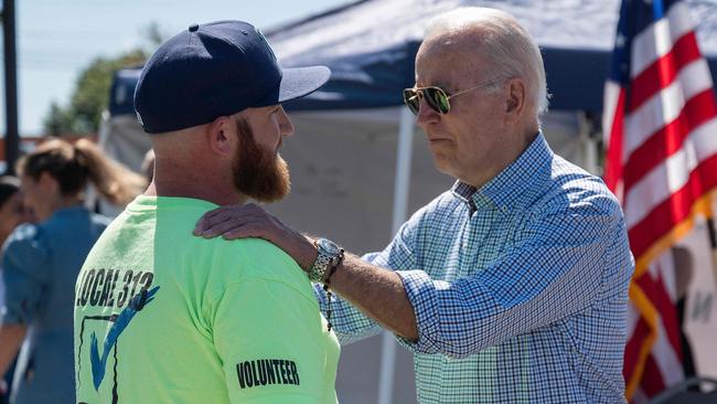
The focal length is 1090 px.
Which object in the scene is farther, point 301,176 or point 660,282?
point 301,176

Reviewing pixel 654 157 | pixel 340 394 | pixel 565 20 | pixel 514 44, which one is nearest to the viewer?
pixel 514 44

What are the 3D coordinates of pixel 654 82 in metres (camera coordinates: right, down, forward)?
(1.23, -0.50, 4.52)

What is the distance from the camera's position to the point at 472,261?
2416 mm

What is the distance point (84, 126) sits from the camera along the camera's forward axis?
221 feet

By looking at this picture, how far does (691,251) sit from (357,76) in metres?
2.18

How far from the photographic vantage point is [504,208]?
7.77ft

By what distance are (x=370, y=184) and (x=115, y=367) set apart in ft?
15.9

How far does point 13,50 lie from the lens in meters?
7.59

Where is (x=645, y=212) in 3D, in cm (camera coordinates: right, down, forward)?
(117, 4, 442)

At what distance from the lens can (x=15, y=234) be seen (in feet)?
14.2

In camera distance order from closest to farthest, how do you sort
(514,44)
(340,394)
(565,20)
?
(514,44) < (565,20) < (340,394)

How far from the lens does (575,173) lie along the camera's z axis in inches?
91.7

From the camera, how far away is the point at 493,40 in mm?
2336

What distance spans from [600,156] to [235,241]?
4745mm

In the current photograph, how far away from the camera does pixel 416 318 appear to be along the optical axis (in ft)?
6.93

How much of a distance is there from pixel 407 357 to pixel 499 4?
219 cm

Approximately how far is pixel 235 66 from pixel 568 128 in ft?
13.0

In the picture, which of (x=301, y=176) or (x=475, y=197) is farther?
(x=301, y=176)

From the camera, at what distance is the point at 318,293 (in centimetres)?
249

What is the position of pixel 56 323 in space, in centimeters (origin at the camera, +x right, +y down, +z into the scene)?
(-118, 48, 424)

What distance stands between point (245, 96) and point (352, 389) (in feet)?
15.8

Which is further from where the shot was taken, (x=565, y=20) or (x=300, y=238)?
(x=565, y=20)
